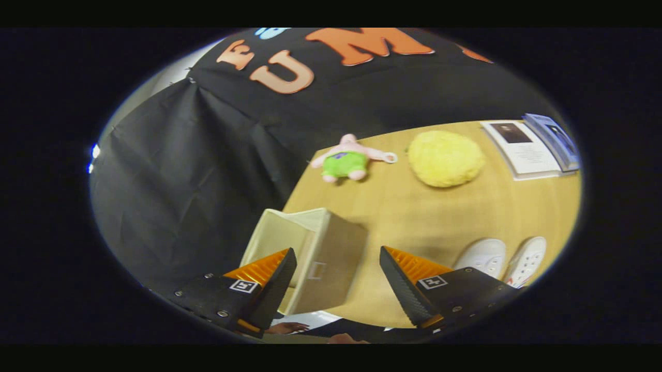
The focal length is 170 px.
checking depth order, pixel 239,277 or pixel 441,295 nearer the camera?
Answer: Pixel 441,295.
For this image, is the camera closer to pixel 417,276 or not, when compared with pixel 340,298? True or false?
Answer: True.
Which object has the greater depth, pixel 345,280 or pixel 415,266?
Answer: Pixel 345,280.
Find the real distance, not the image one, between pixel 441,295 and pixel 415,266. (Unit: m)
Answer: Roughly 0.041 m.
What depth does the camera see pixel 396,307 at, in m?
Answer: Roughly 0.224 m.
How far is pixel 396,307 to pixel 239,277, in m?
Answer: Roughly 0.284 m.
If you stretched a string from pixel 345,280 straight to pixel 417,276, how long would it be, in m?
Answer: Roughly 0.241 m.
